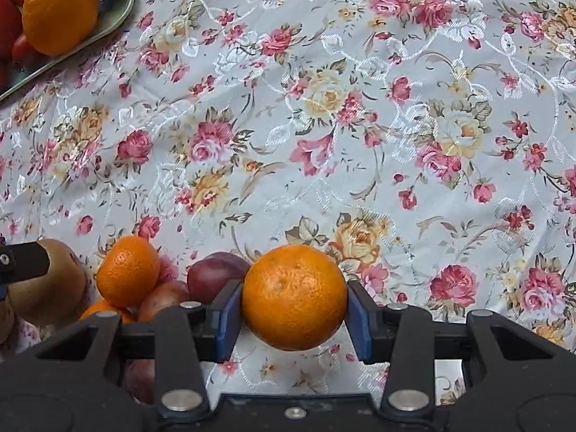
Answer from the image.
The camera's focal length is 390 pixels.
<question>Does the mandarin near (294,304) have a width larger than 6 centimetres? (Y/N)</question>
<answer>N</answer>
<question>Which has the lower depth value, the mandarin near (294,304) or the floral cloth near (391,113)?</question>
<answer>Depth-wise, of the mandarin near (294,304) and the floral cloth near (391,113), the nearer is the mandarin.</answer>
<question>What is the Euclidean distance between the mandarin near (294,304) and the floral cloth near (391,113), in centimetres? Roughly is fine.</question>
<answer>As the crow flies, the mandarin near (294,304) to the floral cloth near (391,113) is 14 centimetres.</answer>
